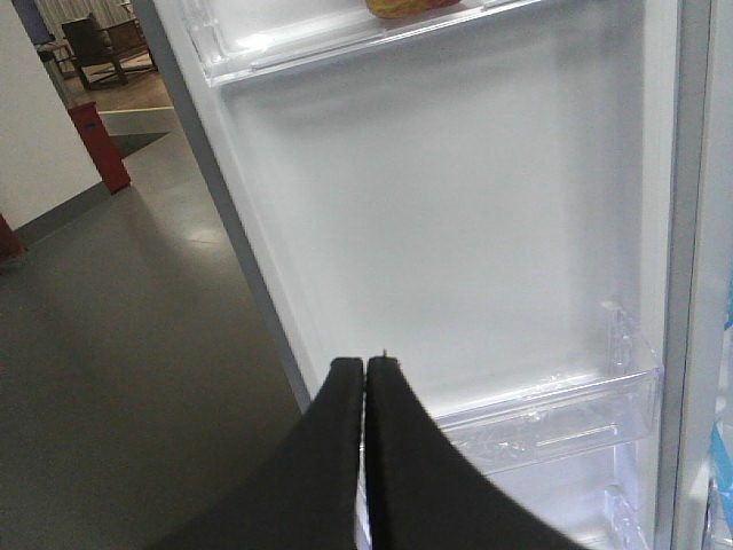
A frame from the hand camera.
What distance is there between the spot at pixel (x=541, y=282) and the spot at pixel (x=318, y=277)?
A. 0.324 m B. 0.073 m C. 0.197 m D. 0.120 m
C
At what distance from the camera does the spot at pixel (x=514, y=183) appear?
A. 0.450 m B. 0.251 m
A
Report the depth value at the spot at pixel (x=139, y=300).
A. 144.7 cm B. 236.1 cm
B
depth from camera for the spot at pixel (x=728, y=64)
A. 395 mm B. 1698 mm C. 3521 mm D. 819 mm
A
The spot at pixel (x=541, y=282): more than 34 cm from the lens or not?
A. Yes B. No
A
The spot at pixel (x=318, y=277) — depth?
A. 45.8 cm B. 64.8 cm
A
